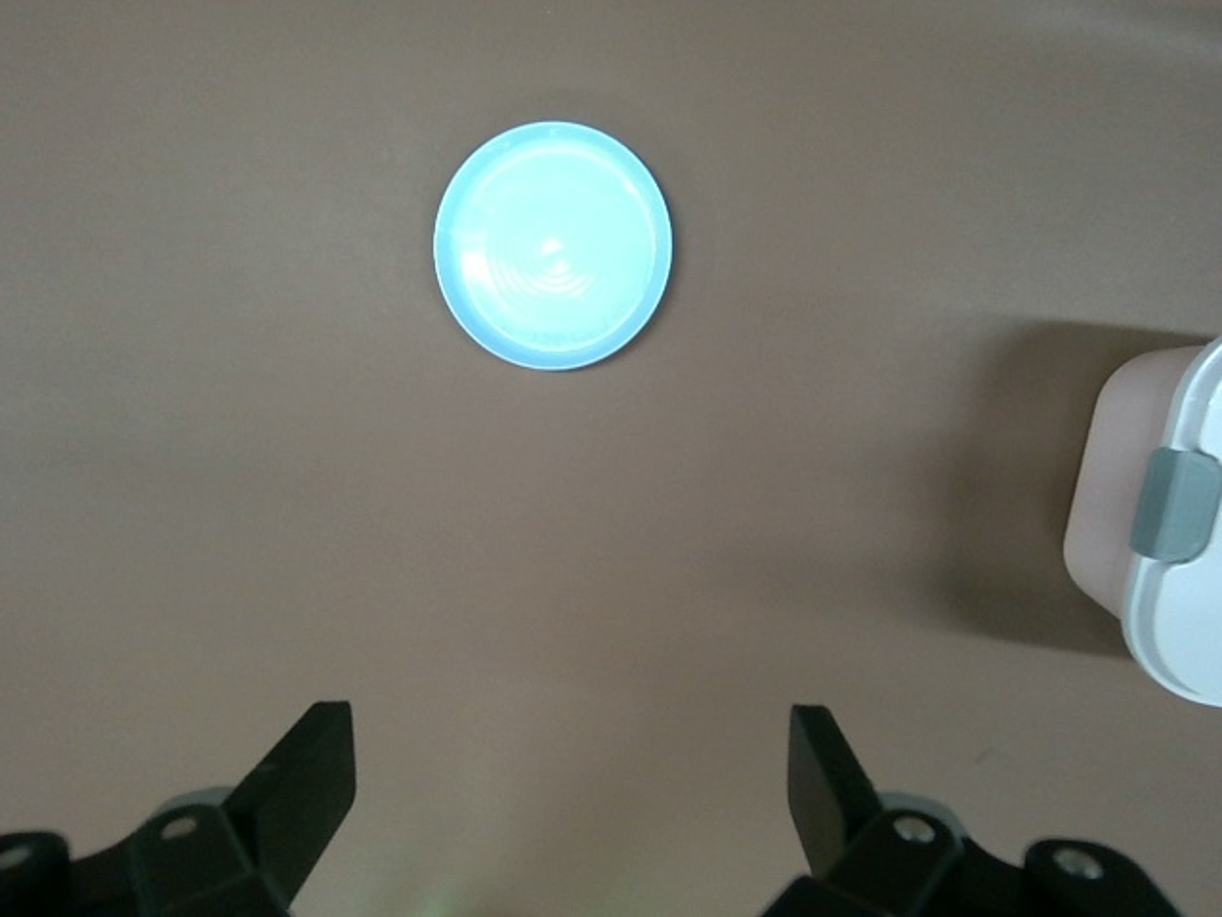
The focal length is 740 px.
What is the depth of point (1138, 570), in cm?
43.9
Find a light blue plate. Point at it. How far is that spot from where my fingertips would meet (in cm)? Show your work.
Where the fingertips would meet: at (570, 746), depth ≈ 16.4 cm
Light blue plate: at (554, 224), depth ≈ 57.7 cm
Forward = object depth − fingertip depth = 57.7 − 16.4 = 41.3 cm
Right of the fingertips ≈ -3.8 cm
Down from the fingertips ≈ -25.1 cm
Total distance = √(forward² + right² + down²) = √(41.3² + (-3.8)² + (-25.1)²) = 48.5 cm
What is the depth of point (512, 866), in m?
0.674
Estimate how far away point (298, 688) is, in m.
0.664
